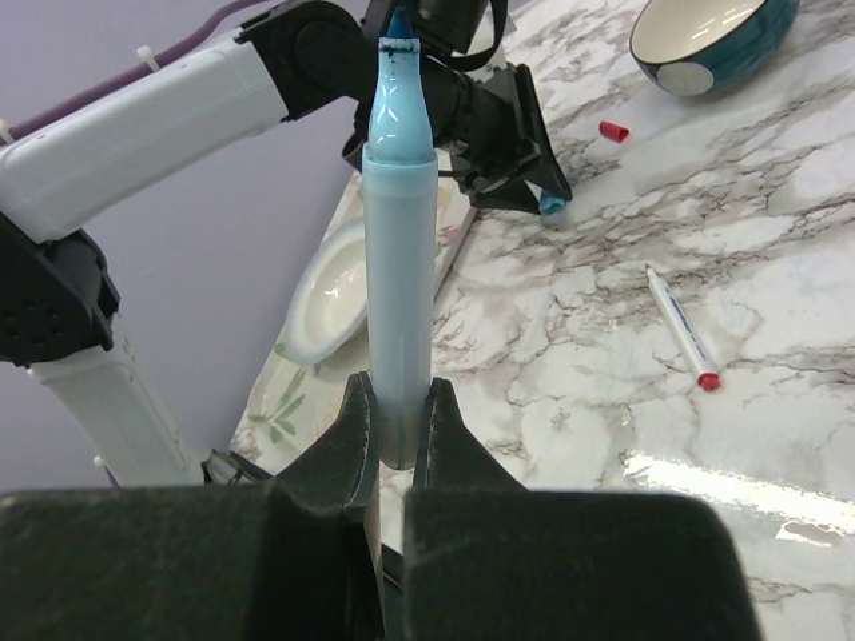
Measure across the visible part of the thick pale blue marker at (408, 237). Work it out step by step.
Actual size: about 1.3 cm
Endpoints: (366, 237), (434, 237)
Apparent size = 434 - 366 = 68 px
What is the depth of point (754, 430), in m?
0.296
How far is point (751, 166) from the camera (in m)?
0.372
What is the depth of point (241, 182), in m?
0.828
